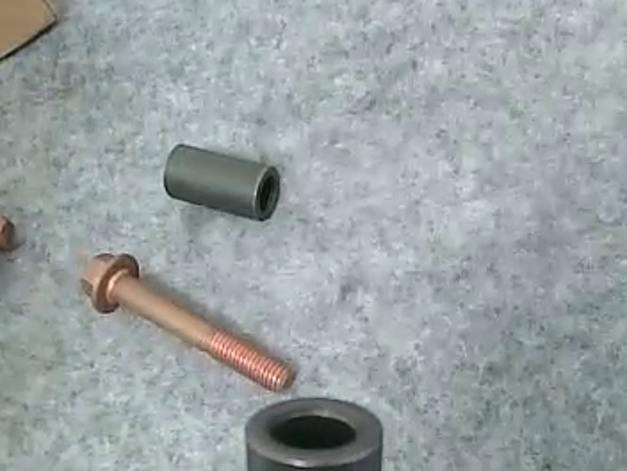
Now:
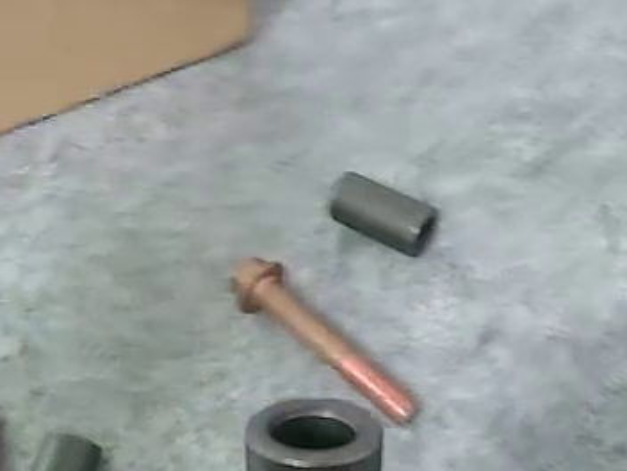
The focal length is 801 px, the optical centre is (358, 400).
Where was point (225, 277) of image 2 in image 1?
[75, 280]
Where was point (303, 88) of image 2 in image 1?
[118, 65]
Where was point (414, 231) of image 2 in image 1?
[256, 193]
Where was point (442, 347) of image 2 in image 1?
[307, 305]
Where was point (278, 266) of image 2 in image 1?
[127, 257]
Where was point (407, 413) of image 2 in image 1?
[282, 379]
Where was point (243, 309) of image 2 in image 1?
[100, 309]
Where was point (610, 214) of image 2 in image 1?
[447, 137]
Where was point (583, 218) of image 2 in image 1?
[421, 146]
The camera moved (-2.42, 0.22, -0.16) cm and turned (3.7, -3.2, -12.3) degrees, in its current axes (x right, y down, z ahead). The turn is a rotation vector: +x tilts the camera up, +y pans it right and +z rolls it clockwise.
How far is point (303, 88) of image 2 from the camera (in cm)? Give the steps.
Match in image 1: (118, 65)
Lens distortion: small
Without the rotation = (118, 65) rotated by (-3.7, 3.2, 12.3) degrees = (239, 91)
Shift in x = 239 - 303 = -64 px
Pixels from centre = 239 - 358 = -119 px
Depth = (focal length * move right - pixels from centre * move ahead) / shift = (801 * (-2.42) - (-119) * (-0.16)) / (-64) = (-1938.42 - 19.04) / (-64) = -1957.46 / (-64) = 30.6 cm
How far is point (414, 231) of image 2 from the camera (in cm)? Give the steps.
Match in image 1: (256, 193)
Lens distortion: small
Without the rotation = (256, 193) rotated by (-3.7, 3.2, 12.3) degrees = (342, 236)
Shift in x = 342 - 414 = -72 px
Pixels from centre = 342 - 358 = -16 px
Depth = (focal length * move right - pixels from centre * move ahead) / shift = (801 * (-2.42) - (-16) * (-0.16)) / (-72) = (-1938.42 - 2.56) / (-72) = -1940.98 / (-72) = 27.0 cm
